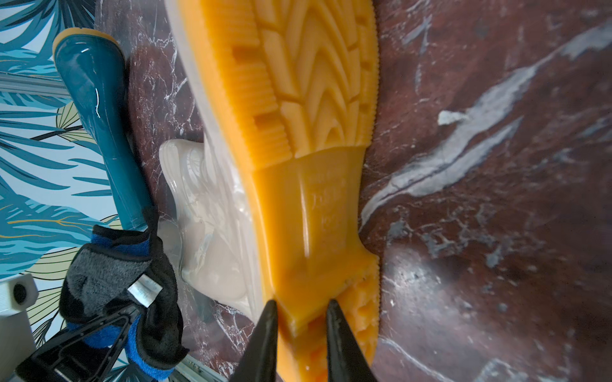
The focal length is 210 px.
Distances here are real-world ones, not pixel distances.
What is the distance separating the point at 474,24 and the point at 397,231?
0.294 feet

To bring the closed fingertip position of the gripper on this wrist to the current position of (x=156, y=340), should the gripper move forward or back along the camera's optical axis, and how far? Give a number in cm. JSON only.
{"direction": "forward", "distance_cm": 13.8}

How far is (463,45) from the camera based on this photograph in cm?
8.8

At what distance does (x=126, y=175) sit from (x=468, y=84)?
1.588 ft

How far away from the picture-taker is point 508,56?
3.16 inches

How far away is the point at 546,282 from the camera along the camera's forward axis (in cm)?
8.2

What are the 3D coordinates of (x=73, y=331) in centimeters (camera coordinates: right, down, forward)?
(-23.0, 13.6, 21.6)

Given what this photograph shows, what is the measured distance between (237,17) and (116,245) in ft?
0.92

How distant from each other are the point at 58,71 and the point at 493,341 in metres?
0.57

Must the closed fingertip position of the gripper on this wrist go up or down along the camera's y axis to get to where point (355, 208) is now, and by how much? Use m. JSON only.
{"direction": "up", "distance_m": 0.041}

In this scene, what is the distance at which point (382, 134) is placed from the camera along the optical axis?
4.48 inches

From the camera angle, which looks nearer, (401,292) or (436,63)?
(436,63)

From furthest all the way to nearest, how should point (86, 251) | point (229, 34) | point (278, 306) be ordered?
point (86, 251) > point (278, 306) > point (229, 34)

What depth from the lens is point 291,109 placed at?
0.268ft

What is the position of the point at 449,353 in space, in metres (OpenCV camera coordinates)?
(0.075, 0.078, 0.108)

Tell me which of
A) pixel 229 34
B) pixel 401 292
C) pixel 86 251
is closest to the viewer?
pixel 229 34

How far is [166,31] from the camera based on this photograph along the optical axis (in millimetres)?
262

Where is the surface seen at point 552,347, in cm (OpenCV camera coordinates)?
(9.8, 5.8, 8.4)

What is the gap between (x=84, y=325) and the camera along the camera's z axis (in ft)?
0.72

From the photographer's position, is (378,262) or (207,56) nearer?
(207,56)

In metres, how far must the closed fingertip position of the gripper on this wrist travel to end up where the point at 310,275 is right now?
0.01

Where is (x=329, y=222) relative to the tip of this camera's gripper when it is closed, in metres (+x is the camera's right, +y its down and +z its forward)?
(0.013, -0.035, 0.008)

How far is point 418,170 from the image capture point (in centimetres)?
10.5

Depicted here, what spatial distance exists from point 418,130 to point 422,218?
1.59 inches

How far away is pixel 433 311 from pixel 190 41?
15.3 cm

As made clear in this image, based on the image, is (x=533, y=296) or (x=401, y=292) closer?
(x=533, y=296)

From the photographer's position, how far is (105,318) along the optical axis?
22.5 cm
